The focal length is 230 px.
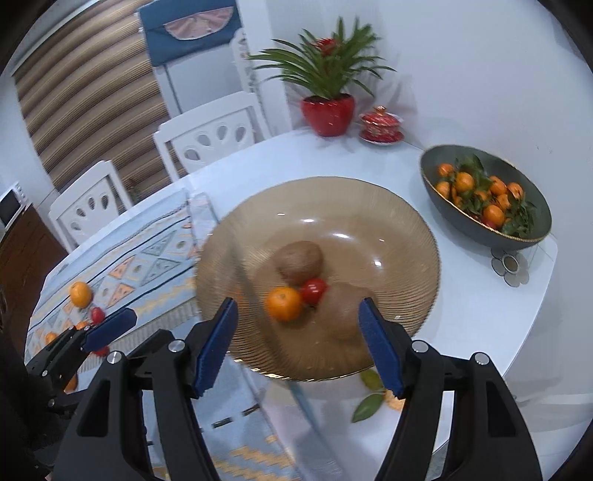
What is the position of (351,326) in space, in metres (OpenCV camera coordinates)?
(0.051, 0.077, 0.200)

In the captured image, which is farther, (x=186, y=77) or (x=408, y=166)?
(x=186, y=77)

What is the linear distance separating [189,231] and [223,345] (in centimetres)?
34.6

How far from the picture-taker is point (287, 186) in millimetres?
329

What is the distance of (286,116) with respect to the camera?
0.681 metres

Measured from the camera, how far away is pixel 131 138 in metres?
1.292

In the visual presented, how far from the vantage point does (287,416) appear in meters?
0.175

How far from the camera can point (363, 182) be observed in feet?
0.995

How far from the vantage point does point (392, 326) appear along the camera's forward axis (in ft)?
0.286

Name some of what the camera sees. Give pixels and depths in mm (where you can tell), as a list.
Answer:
- amber glass plate (389, 207)
- red lidded cup (382, 124): 464 mm
- cherry tomato (313, 291): 250 mm
- red potted plant (328, 111): 525 mm

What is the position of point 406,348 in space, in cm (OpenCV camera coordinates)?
(4.1, 4.0, 7.3)

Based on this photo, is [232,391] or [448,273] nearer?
[232,391]

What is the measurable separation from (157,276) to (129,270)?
88 mm

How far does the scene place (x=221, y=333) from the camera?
0.090 meters

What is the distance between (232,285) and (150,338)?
0.164m

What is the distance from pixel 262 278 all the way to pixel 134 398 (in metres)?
0.254

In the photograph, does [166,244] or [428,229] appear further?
[166,244]

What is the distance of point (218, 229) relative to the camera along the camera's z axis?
29.1cm
